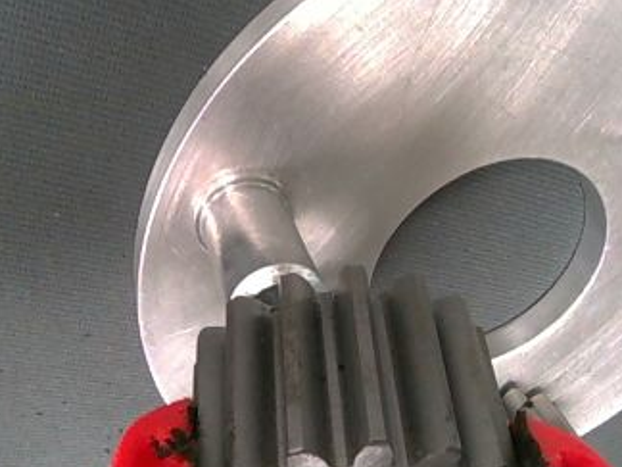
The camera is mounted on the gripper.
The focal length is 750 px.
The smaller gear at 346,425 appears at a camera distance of 8.2 cm.
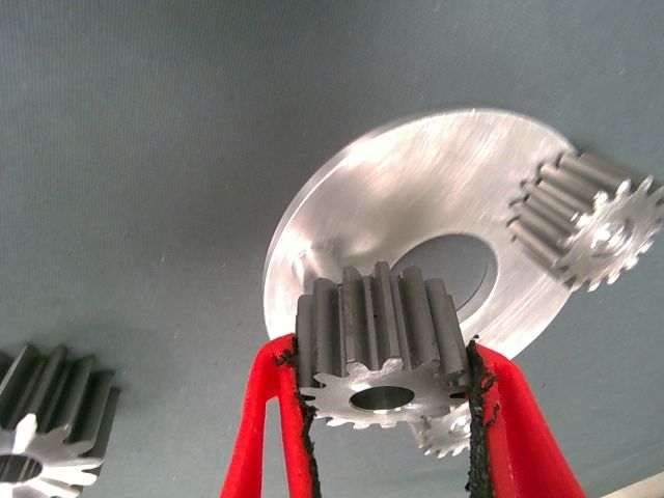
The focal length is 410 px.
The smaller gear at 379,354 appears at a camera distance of 8.3 cm.
